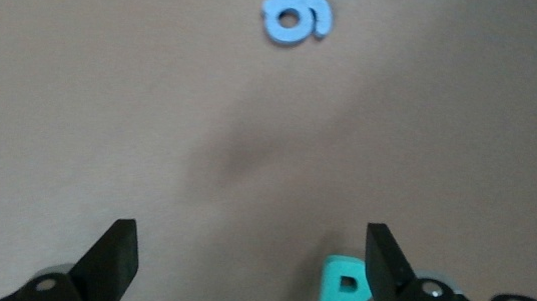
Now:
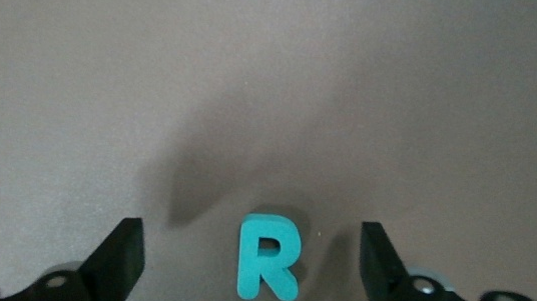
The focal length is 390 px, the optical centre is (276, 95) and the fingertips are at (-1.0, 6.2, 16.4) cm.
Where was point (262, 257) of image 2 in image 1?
[342, 293]
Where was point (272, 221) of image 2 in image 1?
[352, 262]
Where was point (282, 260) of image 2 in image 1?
[358, 296]
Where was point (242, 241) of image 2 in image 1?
[325, 278]
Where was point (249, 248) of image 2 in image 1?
[332, 284]
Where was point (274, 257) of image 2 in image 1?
[352, 293]
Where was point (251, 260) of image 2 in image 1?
[333, 295]
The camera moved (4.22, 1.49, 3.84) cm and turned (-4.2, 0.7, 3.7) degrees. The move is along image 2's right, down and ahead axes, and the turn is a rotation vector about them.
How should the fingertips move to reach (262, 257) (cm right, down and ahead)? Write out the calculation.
In image 1: (342, 293)
Lens distortion: small
Corrected for the turn = (342, 293) rotated by (4.2, -0.7, -3.7) degrees = (346, 254)
Shift in x = 346 − 262 = 84 px
Pixels from centre = 346 − 276 = 70 px
Depth = (focal length × move right − pixels from centre × move ahead) / shift = (390 × 4.22 − 70 × 3.84) / 84 = (1645.8 − 268.8) / 84 = 1377 / 84 = 16.4 cm
Right of the camera = (x − centre x) × depth / focal length = (262 − 276) × 16.4 / 390 = -0.6 cm
Down from the camera = (y − centre y) × depth / focal length = (257 − 95) × 16.4 / 390 = 6.8 cm
Offset = (right, down, depth) − fingertips = (-0.6, 6.8, 16.4) − (-1.0, 6.2, 16.4) = (0.4, 0.6, 0.0) cm
Is that point where the fingertips would close? yes
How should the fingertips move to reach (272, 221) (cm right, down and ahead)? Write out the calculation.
In image 1: (352, 262)
Lens distortion: small
Corrected for the turn = (352, 262) rotated by (4.2, -0.7, -3.7) degrees = (354, 224)
Shift in x = 354 − 272 = 82 px
Pixels from centre = 354 − 276 = 78 px
Depth = (focal length × move right − pixels from centre × move ahead) / shift = (390 × 4.22 − 78 × 3.84) / 82 = (1645.8 − 299.52) / 82 = 1346.28 / 82 = 16.4 cm
Right of the camera = (x − centre x) × depth / focal length = (272 − 276) × 16.4 / 390 = -0.2 cm
Down from the camera = (y − centre y) × depth / focal length = (221 − 95) × 16.4 / 390 = 5.3 cm
Offset = (right, down, depth) − fingertips = (-0.2, 5.3, 16.4) − (-1.0, 6.2, 16.4) = (0.8, -0.9, 0.0) cm
Is that point where the fingertips would close? yes
